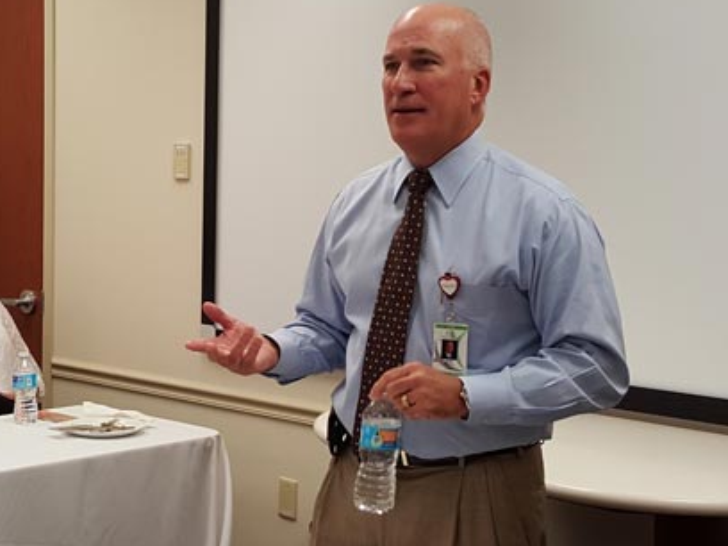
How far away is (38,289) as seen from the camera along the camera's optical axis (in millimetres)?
4723

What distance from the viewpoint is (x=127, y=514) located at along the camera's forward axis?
10.1ft

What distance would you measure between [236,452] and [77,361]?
0.93 meters

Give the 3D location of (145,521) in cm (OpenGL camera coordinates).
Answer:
(-60, -68, -312)

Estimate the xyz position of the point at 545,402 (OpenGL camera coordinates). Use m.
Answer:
(0.30, -0.21, -1.92)

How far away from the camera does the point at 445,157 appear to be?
2.13 m

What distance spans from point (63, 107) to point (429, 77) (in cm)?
289

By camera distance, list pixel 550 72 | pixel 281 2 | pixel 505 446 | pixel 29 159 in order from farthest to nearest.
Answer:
1. pixel 29 159
2. pixel 281 2
3. pixel 550 72
4. pixel 505 446

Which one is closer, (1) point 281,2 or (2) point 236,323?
(2) point 236,323

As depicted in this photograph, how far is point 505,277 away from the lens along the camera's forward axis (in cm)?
203

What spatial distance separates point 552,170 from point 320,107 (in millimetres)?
871

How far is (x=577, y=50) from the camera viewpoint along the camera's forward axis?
3.18 meters

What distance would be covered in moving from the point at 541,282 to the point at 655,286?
1.16 m

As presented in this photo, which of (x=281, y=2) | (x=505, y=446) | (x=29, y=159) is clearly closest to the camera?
(x=505, y=446)

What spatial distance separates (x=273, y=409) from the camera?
12.9 feet

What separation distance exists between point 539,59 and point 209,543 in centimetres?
167

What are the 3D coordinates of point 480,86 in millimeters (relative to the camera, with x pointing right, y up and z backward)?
(214, 344, -2137)

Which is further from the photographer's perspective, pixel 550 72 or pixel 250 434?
pixel 250 434

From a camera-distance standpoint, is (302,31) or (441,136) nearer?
(441,136)

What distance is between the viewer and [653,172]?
3.07 m

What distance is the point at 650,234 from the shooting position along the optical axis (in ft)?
10.1

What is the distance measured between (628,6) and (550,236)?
1.29 metres

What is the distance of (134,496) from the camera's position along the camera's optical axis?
122 inches
